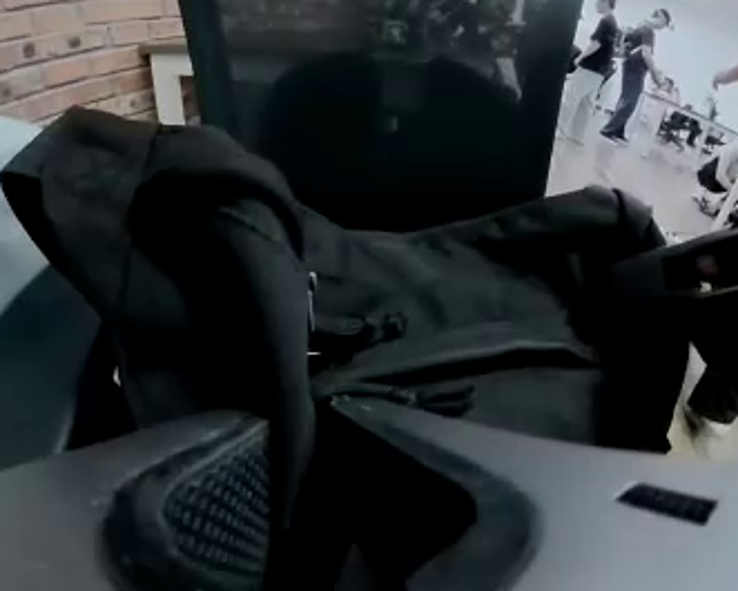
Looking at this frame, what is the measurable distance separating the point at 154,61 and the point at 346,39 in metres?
0.645

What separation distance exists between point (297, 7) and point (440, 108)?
187 mm

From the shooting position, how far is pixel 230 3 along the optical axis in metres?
0.222

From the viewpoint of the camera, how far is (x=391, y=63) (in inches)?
11.85

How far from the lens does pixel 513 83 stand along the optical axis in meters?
0.348

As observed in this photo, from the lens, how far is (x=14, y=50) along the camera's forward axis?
0.971 feet

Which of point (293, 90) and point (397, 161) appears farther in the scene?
point (397, 161)

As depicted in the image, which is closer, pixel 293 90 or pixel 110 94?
pixel 293 90

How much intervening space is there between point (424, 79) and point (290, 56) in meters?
0.146

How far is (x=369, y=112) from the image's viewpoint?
1.060 ft

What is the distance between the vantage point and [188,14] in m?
0.214

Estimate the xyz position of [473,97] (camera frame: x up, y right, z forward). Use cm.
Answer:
(22.0, 12.8, 34.5)

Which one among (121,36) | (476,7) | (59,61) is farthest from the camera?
(121,36)

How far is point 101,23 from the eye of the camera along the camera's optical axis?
430 millimetres

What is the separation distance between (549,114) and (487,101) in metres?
0.098

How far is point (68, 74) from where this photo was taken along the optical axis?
424 mm

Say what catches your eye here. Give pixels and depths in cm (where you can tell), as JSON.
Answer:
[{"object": "black strap", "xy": [266, 342]}, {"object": "tall backrest", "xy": [366, 7], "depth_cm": 26.3}, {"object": "bag", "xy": [478, 306]}]

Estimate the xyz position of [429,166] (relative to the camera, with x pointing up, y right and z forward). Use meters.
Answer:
(0.148, 0.074, 0.377)
